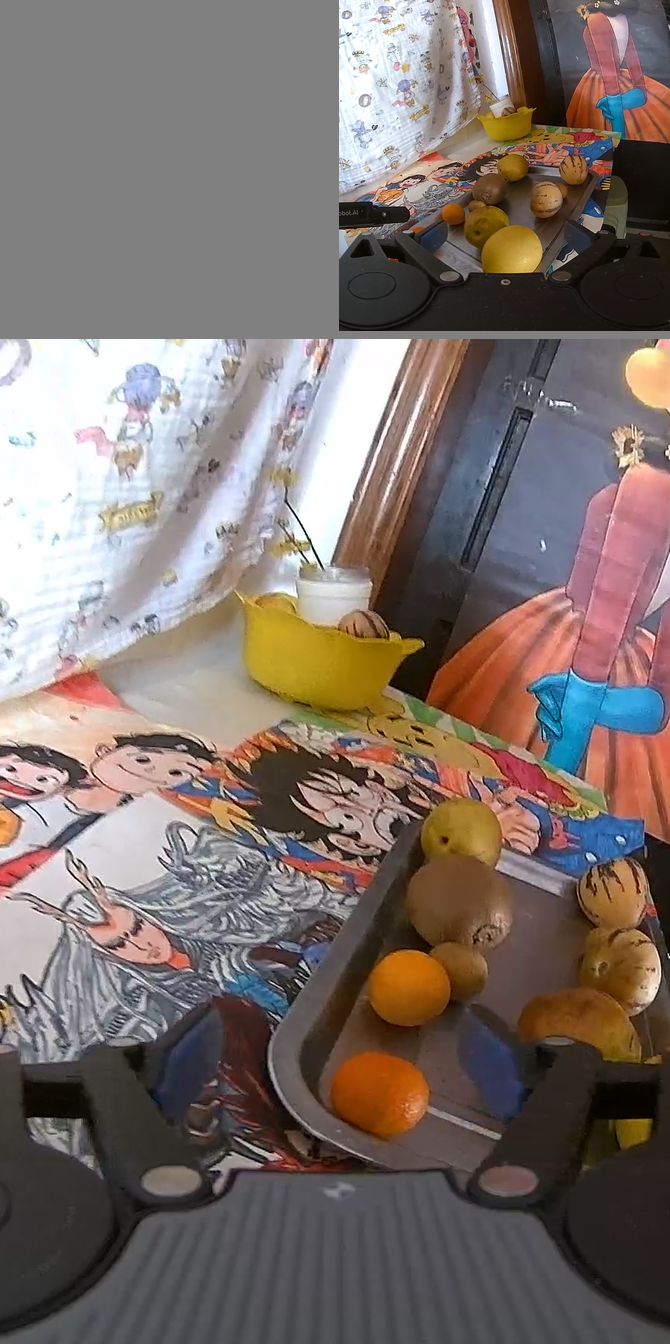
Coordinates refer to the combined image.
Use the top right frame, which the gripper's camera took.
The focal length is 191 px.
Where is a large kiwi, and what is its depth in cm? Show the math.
Pixel: (489, 189)
Endpoints: (476, 181), (505, 194)
Apparent span = sqrt((505 - 476)^2 + (194 - 181)^2) = 32 px
True span: about 5.2 cm
Distance = focal length * true span / apparent span = 191 * 5.2 / 32 = 31.0 cm
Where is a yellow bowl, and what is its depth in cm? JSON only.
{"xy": [507, 125], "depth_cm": 61.0}
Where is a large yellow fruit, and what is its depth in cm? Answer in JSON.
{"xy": [511, 252], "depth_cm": 15.6}
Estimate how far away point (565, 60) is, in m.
0.759
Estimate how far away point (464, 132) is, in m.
0.678
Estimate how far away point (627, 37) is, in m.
0.545
